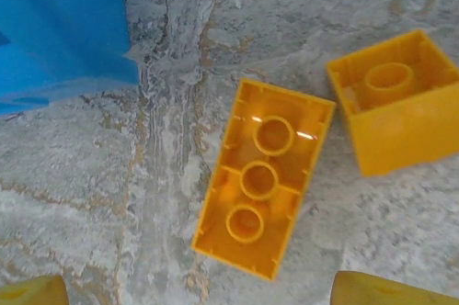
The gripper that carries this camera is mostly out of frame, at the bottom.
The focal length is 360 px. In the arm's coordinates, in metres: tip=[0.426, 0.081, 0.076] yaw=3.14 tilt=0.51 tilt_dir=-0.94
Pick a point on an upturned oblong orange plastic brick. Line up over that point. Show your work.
Upturned oblong orange plastic brick: at (261, 178)
Where the gripper would land: (231, 251)
Offset right in the picture: about 0.010 m
Offset up in the picture: about 0.025 m
Picture right, in the arm's axes = (cos(yaw), sin(yaw)) = (cos(3.14), sin(3.14)) = (-1.000, 0.002)
Picture up, in the arm's axes = (-sin(yaw), cos(yaw)) = (-0.002, -1.000)
Move = offset right * picture right + offset up * picture up = 0.010 * (-1.000, 0.002) + 0.025 * (-0.002, -1.000) = (-0.010, -0.025) m
Goal = tip + move = (0.426, 0.081) + (-0.010, -0.025) = (0.416, 0.056) m
Distance to move = sqrt((-0.010)^2 + (-0.025)^2) = 0.027 m
Lined up before the move (within 0.02 m)? 0.027 >= 0.02, so no
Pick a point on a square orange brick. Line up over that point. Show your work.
Square orange brick: at (397, 100)
Where the gripper would land: (231, 251)
Offset right in the picture: about 0.053 m
Offset up in the picture: about 0.051 m
Picture right, in the arm's axes = (cos(yaw), sin(yaw)) = (cos(3.14), sin(3.14)) = (-1.000, 0.002)
Picture up, in the arm's axes = (-sin(yaw), cos(yaw)) = (-0.002, -1.000)
Move = offset right * picture right + offset up * picture up = 0.053 * (-1.000, 0.002) + 0.051 * (-0.002, -1.000) = (-0.053, -0.051) m
Goal = tip + move = (0.426, 0.081) + (-0.053, -0.051) = (0.373, 0.030) m
Distance to move = sqrt((-0.053)^2 + (-0.051)^2) = 0.074 m
Lined up before the move (within 0.02 m)? 0.074 >= 0.02, so no
